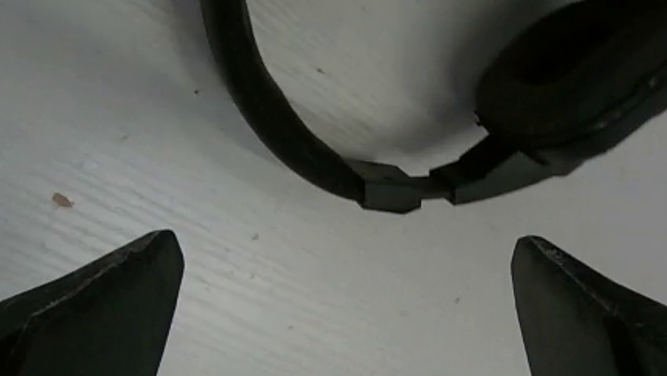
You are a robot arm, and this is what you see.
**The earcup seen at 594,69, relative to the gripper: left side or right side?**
right

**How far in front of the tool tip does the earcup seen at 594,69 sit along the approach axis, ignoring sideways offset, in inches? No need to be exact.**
3 in

